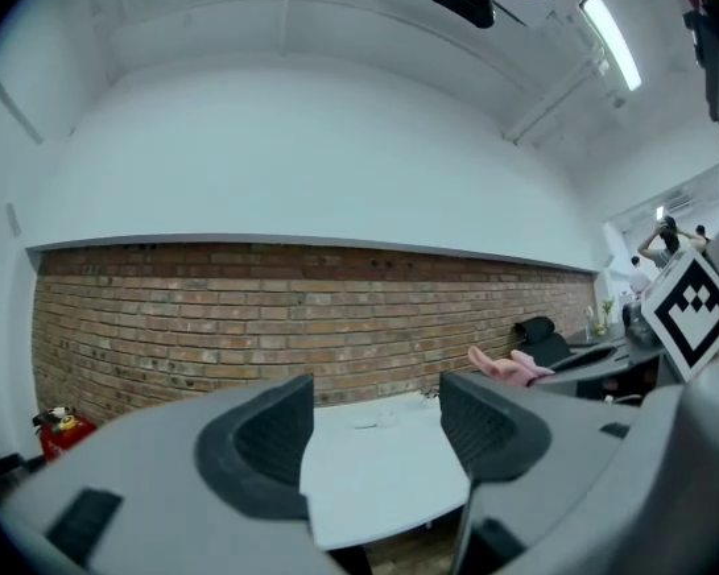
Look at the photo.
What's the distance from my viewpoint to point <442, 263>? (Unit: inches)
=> The depth is 40.9 inches.
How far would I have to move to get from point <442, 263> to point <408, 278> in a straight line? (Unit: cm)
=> The distance is about 24.7 centimetres.
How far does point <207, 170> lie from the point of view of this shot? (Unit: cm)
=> About 68.5 centimetres.
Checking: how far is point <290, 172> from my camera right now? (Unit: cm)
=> 77.5 centimetres.
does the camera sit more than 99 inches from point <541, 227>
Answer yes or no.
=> No
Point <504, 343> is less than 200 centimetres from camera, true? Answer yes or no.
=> Yes
